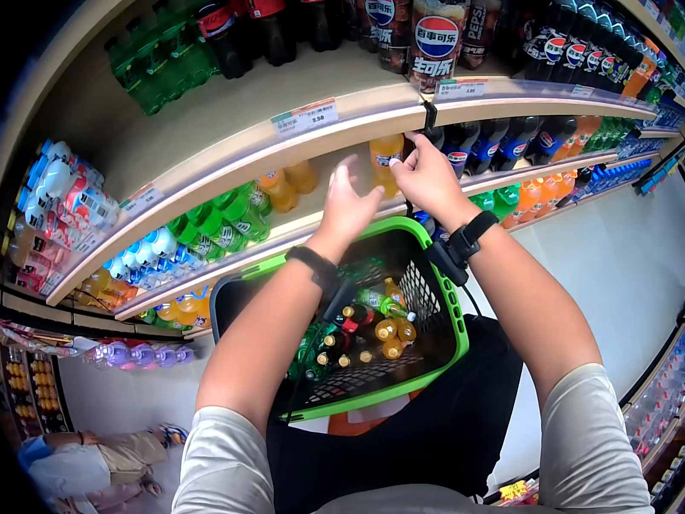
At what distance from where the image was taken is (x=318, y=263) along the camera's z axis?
320mm

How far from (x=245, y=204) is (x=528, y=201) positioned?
861mm

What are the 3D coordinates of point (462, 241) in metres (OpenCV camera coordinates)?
(0.138, -0.018, 0.282)

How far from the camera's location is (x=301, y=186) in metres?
0.601

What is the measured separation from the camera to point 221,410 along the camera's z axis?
21.2 cm

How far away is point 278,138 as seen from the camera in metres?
0.307

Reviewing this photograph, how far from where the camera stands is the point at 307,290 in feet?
1.017

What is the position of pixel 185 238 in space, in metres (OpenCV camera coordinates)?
(-0.336, -0.041, 0.490)

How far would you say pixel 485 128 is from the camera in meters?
0.442

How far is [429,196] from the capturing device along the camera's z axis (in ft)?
1.004

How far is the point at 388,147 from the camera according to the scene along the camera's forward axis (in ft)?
1.413

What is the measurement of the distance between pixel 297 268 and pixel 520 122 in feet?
1.727

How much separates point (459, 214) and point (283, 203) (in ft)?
1.343

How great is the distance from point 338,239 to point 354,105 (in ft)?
0.608

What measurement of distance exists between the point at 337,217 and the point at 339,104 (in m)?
0.158

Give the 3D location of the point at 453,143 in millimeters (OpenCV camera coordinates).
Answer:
(215, -229, 457)

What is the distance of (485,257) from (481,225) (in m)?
0.036

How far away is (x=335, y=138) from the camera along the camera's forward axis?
0.316 metres
